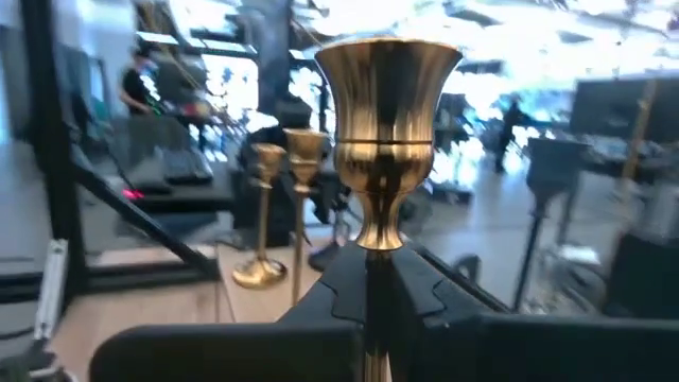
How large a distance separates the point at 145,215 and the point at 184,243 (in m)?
0.085

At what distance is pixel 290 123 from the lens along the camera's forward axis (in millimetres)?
570

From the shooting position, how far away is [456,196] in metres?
4.478

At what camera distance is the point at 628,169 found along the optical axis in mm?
2385

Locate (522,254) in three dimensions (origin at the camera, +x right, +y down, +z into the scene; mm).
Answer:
(1664, 539, 3053)

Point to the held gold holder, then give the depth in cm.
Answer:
[384, 138], 8.7 cm

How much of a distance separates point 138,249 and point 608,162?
3.004 m

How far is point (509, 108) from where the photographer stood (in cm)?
476.2

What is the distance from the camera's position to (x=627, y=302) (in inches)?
80.61

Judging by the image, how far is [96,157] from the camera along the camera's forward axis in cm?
329.7

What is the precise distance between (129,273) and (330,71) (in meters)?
0.717

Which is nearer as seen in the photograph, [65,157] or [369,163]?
[369,163]

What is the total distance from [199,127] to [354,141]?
12.635 ft

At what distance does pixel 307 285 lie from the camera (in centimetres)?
41.2

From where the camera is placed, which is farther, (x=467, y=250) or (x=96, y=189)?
(x=467, y=250)

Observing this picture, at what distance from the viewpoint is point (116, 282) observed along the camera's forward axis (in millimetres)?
623

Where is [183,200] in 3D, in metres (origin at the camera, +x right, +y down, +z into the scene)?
(-0.438, 0.018, 0.980)

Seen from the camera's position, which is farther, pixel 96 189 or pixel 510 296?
pixel 510 296
